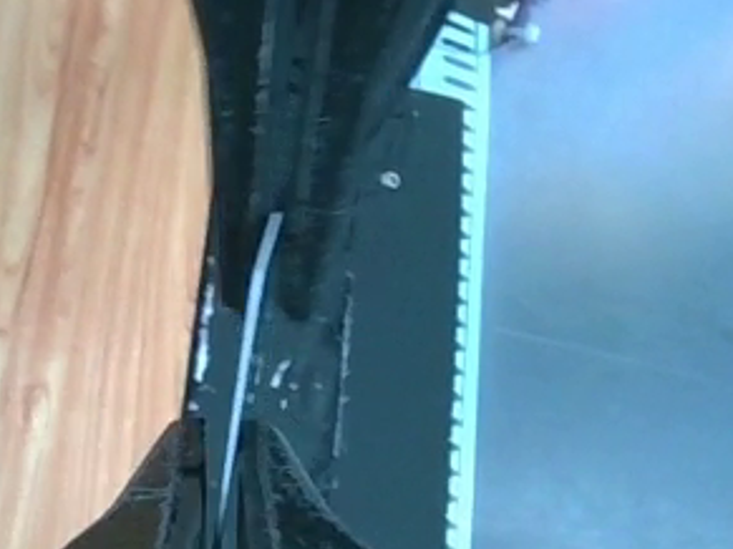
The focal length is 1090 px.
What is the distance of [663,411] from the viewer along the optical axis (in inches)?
21.20

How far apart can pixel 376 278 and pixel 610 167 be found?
16.2 centimetres

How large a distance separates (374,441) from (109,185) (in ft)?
0.488

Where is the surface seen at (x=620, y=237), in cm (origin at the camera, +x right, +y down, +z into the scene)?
(12.3, -1.7, 55.9)

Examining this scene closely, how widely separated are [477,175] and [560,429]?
0.123 metres

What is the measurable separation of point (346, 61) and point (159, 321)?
1.004ft

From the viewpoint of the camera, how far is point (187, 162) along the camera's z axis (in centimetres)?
44.7

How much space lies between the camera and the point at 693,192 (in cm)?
59.6

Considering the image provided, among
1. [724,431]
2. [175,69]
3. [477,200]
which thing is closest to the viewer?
[175,69]

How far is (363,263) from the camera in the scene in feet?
1.546

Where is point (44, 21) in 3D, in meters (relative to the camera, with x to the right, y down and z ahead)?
(-0.131, -0.102, 0.431)

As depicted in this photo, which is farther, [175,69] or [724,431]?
[724,431]

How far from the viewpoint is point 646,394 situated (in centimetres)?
53.5

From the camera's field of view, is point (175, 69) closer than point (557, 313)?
Yes

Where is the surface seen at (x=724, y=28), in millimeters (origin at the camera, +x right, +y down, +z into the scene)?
(200, -139, 652)

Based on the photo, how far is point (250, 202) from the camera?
5.42 inches

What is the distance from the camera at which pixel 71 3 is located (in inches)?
17.35

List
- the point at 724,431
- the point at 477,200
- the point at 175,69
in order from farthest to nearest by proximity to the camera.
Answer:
the point at 724,431
the point at 477,200
the point at 175,69

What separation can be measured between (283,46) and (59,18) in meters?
0.341

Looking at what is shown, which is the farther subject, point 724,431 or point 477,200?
point 724,431

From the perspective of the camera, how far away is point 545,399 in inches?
19.75

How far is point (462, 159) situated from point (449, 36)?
0.065 metres

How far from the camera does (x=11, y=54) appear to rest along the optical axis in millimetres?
420
